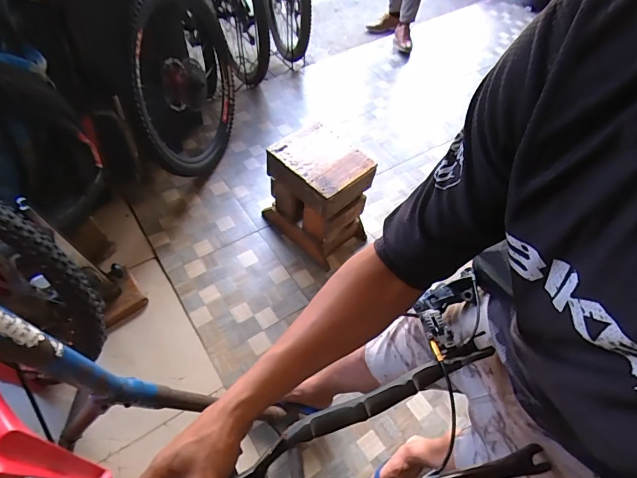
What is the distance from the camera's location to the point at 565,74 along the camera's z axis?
22.6cm

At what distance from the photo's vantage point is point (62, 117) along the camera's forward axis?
1.219 metres

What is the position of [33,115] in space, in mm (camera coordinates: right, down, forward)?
(-852, -370, 1154)

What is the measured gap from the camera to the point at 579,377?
33.1cm

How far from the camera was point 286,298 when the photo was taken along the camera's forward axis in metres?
1.474

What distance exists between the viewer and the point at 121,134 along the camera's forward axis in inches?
59.85

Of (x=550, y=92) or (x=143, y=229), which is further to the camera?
(x=143, y=229)

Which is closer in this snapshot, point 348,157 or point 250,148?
point 348,157

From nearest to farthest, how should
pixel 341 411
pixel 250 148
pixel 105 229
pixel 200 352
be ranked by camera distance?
pixel 341 411 < pixel 200 352 < pixel 105 229 < pixel 250 148

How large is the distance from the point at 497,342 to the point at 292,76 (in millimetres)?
2199

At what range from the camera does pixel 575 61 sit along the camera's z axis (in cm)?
22.3

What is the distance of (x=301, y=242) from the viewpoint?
1557 mm

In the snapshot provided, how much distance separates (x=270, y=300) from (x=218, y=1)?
185.5 cm

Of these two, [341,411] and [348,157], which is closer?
[341,411]

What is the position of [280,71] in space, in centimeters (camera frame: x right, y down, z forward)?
(-25.1, -109.4, 252.4)

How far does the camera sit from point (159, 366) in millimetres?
1278

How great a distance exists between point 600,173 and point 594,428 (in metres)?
0.254

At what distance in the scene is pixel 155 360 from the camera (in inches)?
50.79

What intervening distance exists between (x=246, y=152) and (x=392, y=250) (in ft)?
5.322

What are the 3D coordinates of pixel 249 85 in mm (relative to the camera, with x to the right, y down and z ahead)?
(-406, -902, 2276)

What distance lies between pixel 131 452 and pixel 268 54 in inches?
87.42

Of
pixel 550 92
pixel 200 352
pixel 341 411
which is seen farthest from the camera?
pixel 200 352

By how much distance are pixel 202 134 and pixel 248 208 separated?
51.8 cm
